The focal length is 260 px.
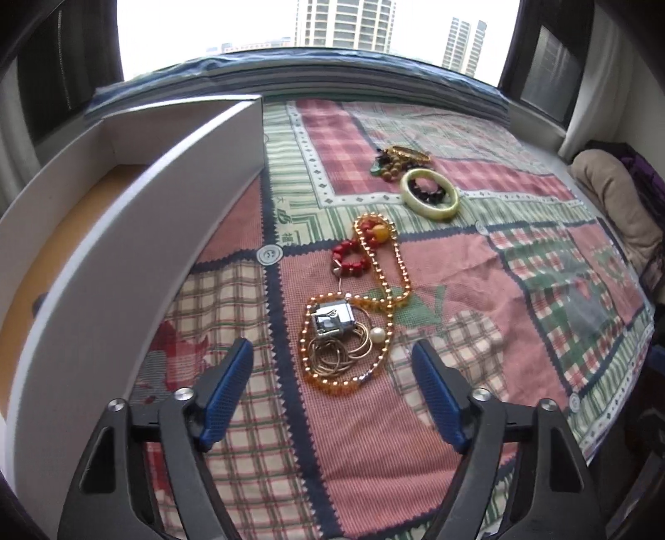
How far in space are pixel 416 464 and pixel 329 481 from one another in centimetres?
5.8

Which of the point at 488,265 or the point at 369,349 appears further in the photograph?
the point at 488,265

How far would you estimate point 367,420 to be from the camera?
0.15 metres

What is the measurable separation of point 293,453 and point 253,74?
61.9 cm

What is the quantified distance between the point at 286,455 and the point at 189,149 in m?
0.22

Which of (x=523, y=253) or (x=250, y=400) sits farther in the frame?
(x=523, y=253)

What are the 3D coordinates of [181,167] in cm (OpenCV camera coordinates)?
(-10.9, -7.9, 15.3)

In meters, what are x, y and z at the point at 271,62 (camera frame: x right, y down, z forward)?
(-0.125, -0.454, 0.396)

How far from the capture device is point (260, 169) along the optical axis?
29.9 centimetres

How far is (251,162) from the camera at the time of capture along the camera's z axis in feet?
0.88

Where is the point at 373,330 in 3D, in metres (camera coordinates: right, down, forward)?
(0.031, 0.040, 0.181)

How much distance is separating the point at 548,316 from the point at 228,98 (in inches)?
16.98

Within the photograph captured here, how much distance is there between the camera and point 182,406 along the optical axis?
61mm

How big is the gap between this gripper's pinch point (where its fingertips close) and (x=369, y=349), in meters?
0.06

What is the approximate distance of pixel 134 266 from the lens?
132 mm

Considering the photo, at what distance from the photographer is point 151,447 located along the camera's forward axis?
0.12m

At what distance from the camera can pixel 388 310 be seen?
7.60 inches

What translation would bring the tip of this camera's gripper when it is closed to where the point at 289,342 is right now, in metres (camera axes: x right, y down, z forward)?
(-0.029, 0.013, 0.047)

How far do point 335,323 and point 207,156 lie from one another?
171 millimetres

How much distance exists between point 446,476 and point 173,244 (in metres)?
0.26

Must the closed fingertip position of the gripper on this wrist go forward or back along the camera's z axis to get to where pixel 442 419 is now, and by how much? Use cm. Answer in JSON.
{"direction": "back", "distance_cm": 5.9}

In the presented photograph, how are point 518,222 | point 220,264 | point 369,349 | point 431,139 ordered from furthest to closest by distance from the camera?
point 431,139 → point 518,222 → point 220,264 → point 369,349

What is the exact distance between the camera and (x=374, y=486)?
0.390 feet

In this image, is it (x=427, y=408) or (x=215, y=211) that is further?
(x=215, y=211)

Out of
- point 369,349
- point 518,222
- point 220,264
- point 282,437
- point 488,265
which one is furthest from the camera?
point 518,222

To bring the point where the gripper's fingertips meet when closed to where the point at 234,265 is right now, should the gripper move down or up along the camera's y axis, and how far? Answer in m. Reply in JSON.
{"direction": "up", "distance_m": 0.043}

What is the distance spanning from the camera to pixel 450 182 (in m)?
0.31
